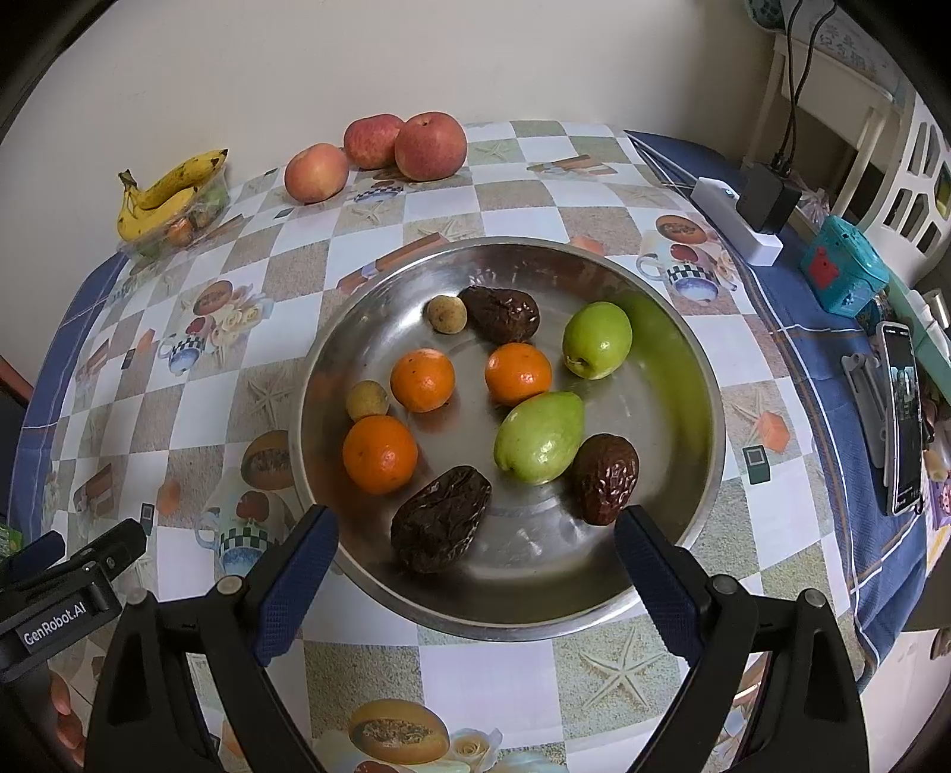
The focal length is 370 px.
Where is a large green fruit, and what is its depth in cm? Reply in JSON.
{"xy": [539, 439], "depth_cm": 16.0}
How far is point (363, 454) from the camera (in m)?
0.165
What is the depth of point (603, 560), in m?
0.158
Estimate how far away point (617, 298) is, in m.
0.211
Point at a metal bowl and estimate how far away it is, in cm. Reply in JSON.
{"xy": [539, 572], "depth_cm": 16.2}
